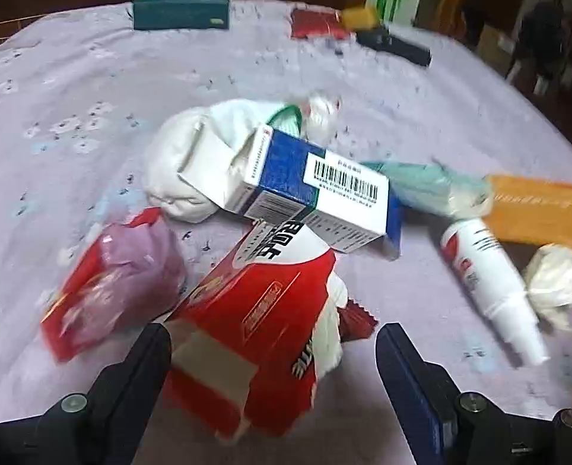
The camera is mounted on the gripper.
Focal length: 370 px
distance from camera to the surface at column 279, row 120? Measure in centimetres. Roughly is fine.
21 centimetres.

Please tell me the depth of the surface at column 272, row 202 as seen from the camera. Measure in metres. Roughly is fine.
0.17 metres.

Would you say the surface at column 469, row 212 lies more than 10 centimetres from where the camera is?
Yes.

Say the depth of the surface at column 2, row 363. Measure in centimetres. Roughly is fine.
13 centimetres.

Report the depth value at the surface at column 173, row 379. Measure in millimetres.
112 millimetres.

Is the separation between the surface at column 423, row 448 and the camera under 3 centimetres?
No.

